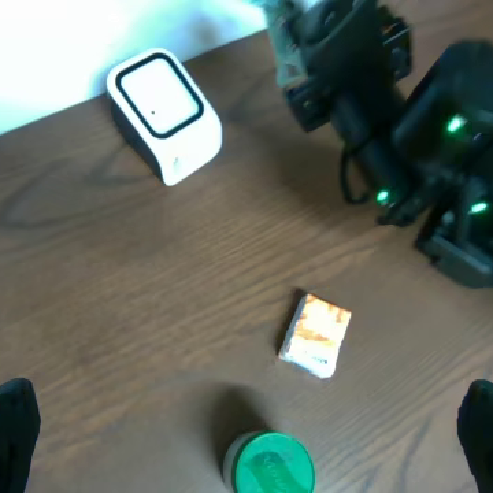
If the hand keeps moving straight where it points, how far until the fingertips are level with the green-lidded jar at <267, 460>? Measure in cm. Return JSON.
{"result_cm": 17.5}
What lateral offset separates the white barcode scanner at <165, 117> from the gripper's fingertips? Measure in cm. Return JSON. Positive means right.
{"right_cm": -8.7}
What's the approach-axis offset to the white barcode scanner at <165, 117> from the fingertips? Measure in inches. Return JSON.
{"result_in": 16.6}
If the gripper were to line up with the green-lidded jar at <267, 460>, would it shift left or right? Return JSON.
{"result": "right"}
